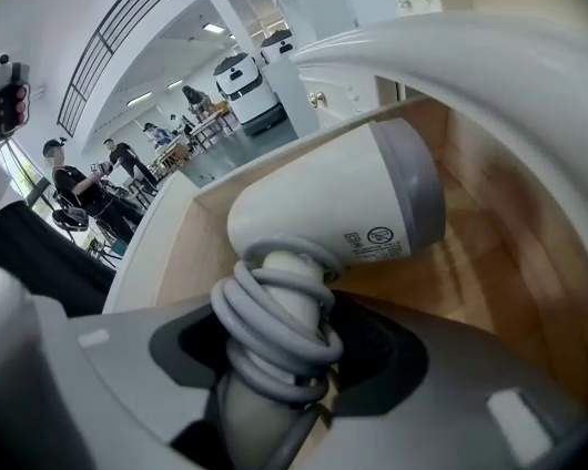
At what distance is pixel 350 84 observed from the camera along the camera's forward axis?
0.431ft

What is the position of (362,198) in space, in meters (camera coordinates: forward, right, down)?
(0.064, 0.027, -0.014)

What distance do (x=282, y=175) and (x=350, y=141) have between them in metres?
0.038

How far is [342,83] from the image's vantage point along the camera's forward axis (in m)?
0.147

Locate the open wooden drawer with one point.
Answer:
(488, 277)

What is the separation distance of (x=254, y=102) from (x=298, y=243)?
2454 millimetres

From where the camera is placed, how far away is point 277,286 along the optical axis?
72mm

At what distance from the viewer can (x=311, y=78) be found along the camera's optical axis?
0.229 meters

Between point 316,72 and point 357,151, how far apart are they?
25.4 cm

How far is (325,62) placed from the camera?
144mm

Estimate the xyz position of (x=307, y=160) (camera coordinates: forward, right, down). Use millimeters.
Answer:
(76, 7, -36)

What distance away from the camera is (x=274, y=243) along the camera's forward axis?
8.2cm

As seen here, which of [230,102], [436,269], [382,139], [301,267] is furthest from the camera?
[230,102]

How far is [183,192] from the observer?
133mm

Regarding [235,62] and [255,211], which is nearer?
[255,211]

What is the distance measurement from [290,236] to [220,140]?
12.451 feet

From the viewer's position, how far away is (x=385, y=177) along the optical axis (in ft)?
0.191

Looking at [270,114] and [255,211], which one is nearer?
[255,211]

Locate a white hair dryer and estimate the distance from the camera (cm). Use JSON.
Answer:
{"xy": [332, 211], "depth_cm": 7.0}
